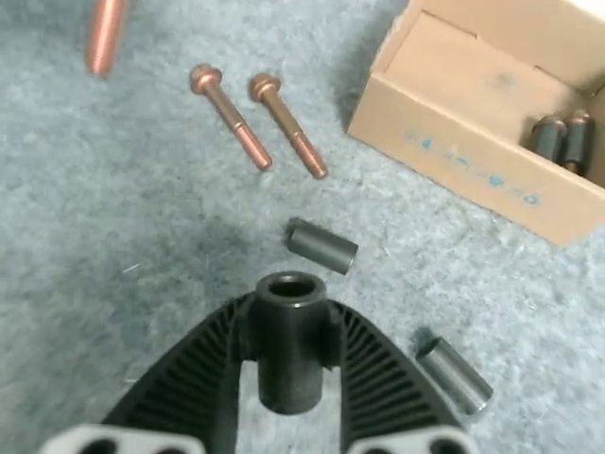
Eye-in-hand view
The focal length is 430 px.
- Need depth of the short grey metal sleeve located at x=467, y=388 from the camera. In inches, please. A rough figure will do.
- around 8 inches
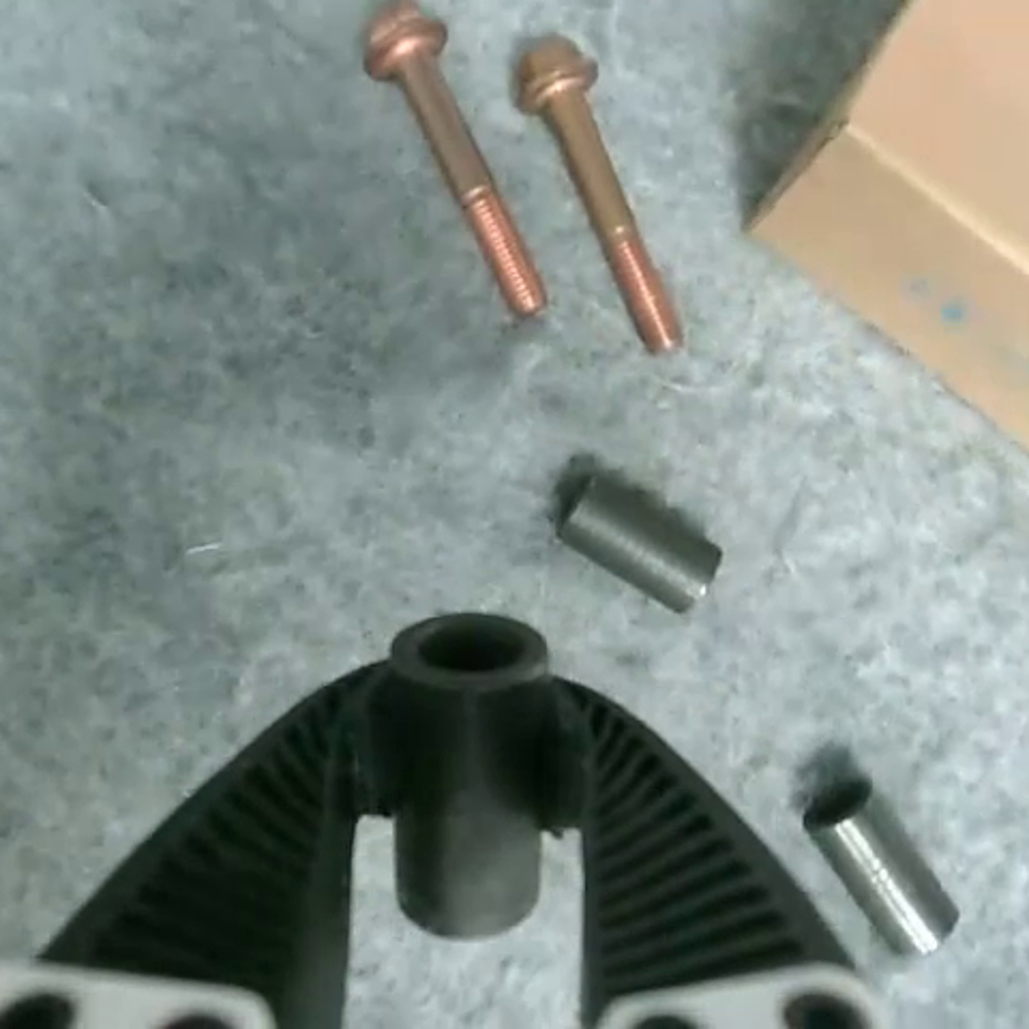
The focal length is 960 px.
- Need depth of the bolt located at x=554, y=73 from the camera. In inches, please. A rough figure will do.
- around 9 inches
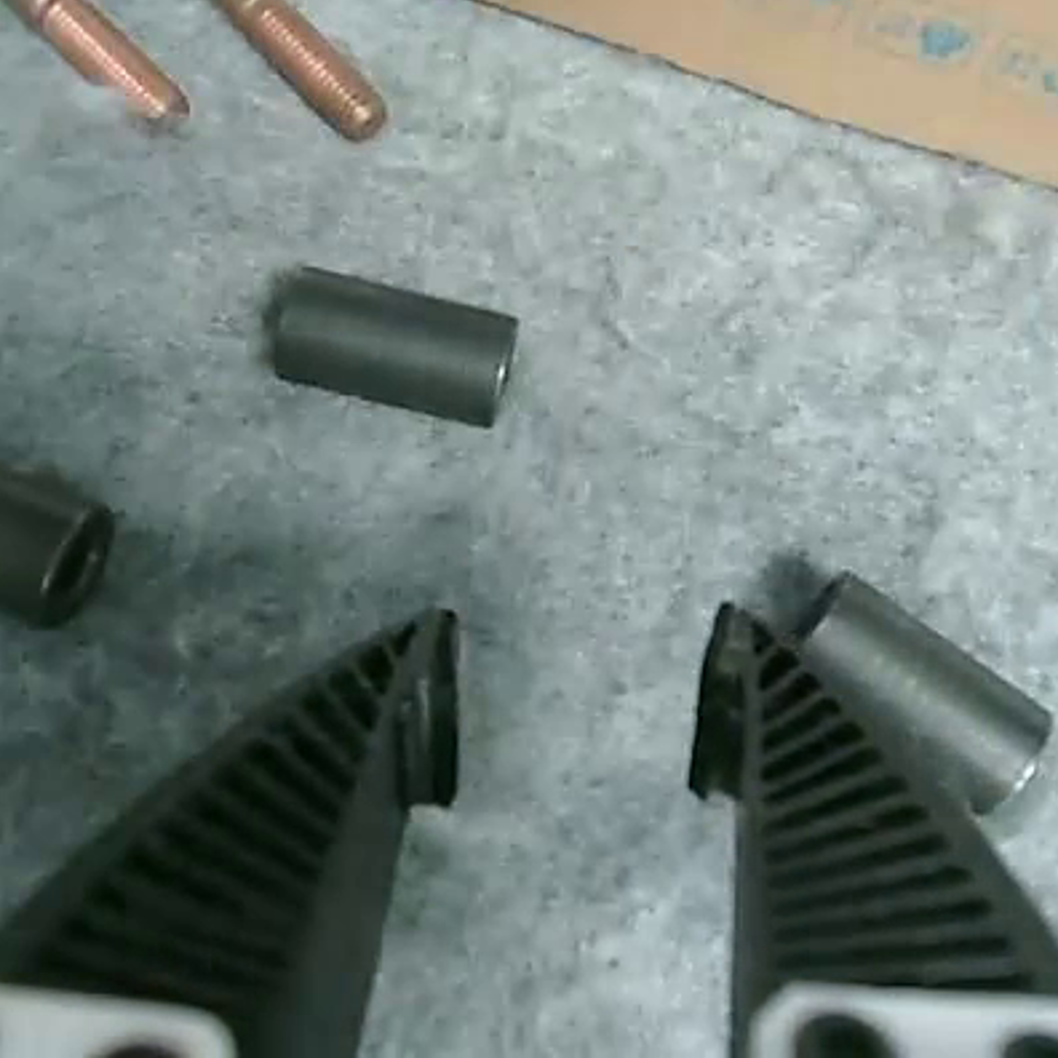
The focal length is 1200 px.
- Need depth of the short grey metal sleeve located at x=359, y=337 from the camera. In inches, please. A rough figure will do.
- around 7 inches
